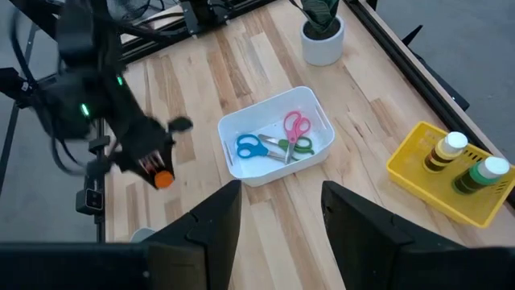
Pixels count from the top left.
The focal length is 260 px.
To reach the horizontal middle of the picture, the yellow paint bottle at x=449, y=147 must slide left.
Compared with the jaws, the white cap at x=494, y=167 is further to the right in the image.
